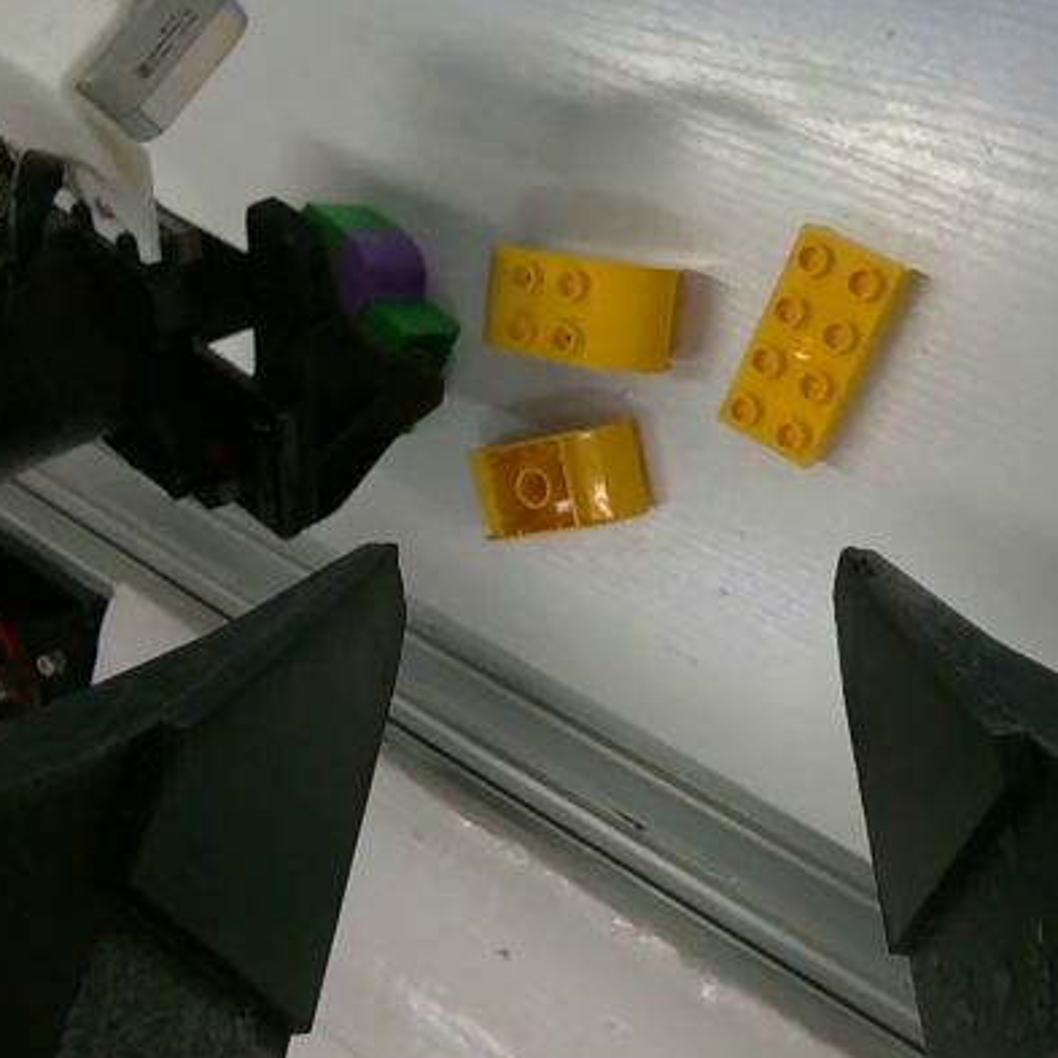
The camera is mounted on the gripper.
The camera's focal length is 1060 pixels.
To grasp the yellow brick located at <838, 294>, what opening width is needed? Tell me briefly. The yellow brick located at <838, 294> measures 3.3 centimetres across.
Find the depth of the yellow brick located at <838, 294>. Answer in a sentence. By my estimate, the yellow brick located at <838, 294> is 29.5 centimetres from the camera.
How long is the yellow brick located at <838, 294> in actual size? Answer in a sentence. The object referred to as the yellow brick located at <838, 294> is roughly 6.3 centimetres long.
